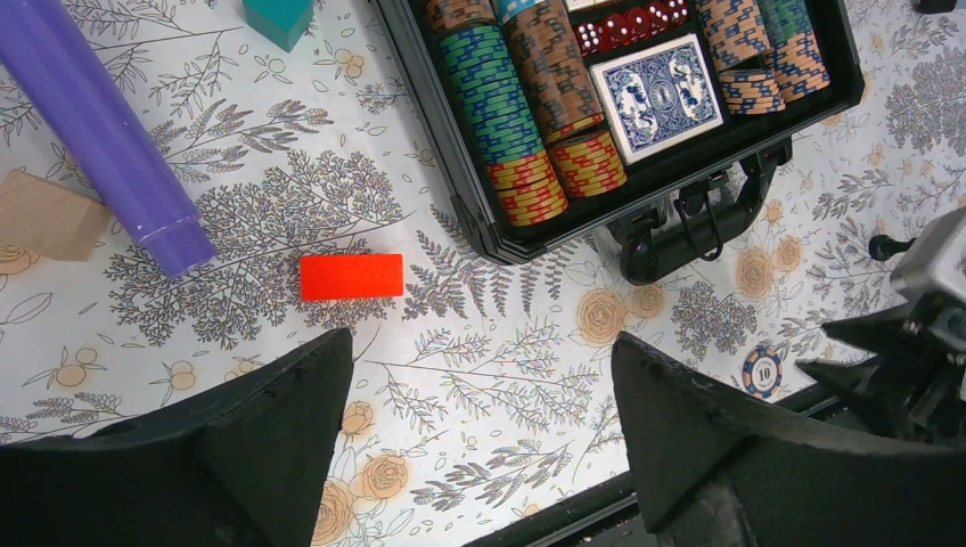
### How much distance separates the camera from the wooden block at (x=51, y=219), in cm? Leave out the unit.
20.8

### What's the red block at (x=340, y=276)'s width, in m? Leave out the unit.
0.023

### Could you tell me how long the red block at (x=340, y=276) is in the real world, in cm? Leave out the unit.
5.3

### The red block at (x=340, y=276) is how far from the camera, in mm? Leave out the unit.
262

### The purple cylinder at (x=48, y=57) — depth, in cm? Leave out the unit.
20.8

